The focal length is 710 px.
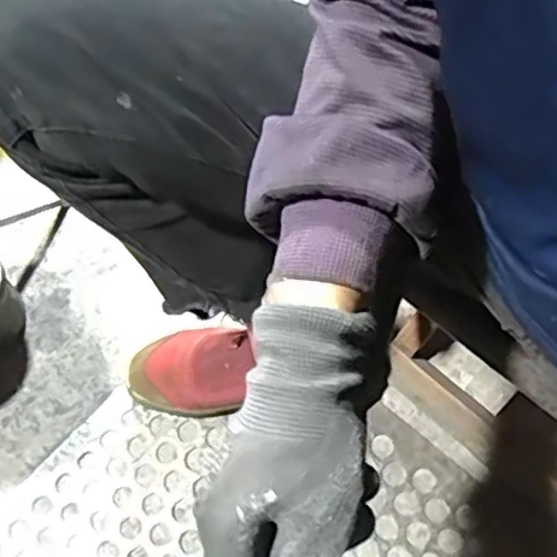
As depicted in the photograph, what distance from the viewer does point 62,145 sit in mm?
381

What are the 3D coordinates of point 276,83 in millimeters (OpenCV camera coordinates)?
(-1, -110, 406)

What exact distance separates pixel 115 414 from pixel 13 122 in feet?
1.142

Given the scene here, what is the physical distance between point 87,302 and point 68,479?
173mm

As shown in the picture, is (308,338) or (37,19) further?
(37,19)

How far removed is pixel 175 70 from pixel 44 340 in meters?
0.388

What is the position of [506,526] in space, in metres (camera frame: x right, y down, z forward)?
(0.197, 0.214, 0.611)

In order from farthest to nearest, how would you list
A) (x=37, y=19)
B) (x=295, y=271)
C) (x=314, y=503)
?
(x=37, y=19) > (x=295, y=271) > (x=314, y=503)

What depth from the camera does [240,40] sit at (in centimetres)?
40.1

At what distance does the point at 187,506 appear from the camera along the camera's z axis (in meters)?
0.624

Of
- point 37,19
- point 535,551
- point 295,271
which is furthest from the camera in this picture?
point 535,551

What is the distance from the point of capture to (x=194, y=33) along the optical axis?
1.297 feet

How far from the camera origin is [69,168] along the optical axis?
1.319ft

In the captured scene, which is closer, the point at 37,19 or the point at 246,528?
the point at 246,528

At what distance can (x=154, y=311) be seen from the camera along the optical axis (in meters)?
0.698

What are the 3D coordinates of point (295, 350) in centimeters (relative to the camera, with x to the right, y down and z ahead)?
(0.7, 3.0, 30.0)

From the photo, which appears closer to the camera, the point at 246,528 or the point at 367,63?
the point at 246,528

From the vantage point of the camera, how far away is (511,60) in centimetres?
23.1

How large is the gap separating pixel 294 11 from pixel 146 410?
1.288 feet

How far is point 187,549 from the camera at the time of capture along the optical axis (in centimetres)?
61.0

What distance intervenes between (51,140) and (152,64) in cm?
6.8

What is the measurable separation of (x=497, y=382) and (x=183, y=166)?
0.403 metres

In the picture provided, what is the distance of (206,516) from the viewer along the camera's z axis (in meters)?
0.293
